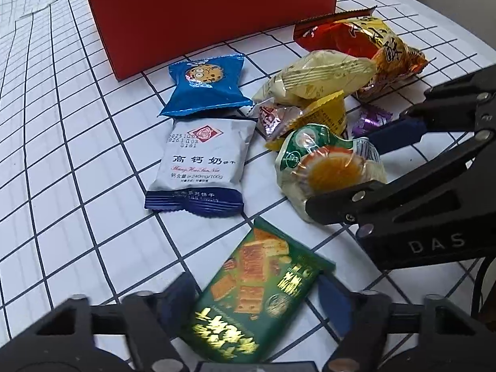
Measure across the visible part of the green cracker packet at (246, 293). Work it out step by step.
True size: about 4.6 cm
Edge pixels: (217, 272), (287, 324)
Size in the image = sqrt((287 - 217)^2 + (324 - 272)^2) = 87 px
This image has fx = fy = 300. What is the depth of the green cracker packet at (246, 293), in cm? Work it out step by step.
Distance = focal length * true size / size in the image = 300 * 4.6 / 87 = 15.9 cm
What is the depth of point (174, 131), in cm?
20.3
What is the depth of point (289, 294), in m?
0.149
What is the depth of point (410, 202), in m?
0.101
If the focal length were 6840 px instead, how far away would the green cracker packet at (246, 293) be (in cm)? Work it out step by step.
Distance = focal length * true size / size in the image = 6840 * 4.6 / 87 = 361.7 cm
